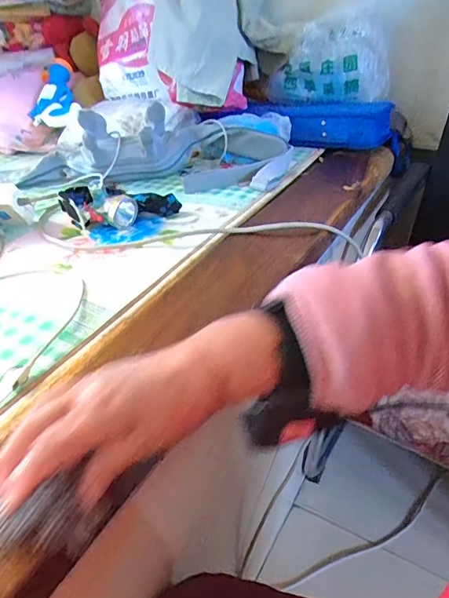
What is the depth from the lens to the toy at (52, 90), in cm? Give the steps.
Edge pixels: (61, 59), (38, 125)
Real size across the view ≈ 17.2 cm
Size in pixels = √((61 − 38)² + (125 − 59)²) = 70 px
Focal length ≈ 440 px
Distance = focal length × real size ÷ size in pixels = 440 × 17.2 ÷ 70 = 108.1 cm
